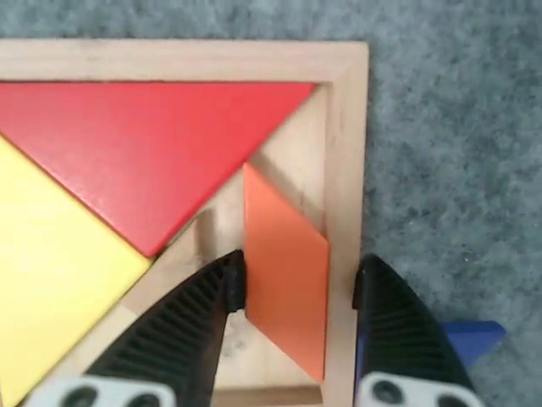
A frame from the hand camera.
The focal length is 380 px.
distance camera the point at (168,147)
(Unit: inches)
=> Estimated at 4.6 inches.
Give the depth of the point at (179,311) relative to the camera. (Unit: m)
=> Approximately 0.098 meters.
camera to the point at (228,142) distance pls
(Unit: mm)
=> I'd say 117 millimeters.
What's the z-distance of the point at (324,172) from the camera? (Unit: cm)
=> It's about 12.5 centimeters away.
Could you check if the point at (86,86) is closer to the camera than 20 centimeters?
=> yes
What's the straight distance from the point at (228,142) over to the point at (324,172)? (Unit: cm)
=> It's about 3.3 centimeters.
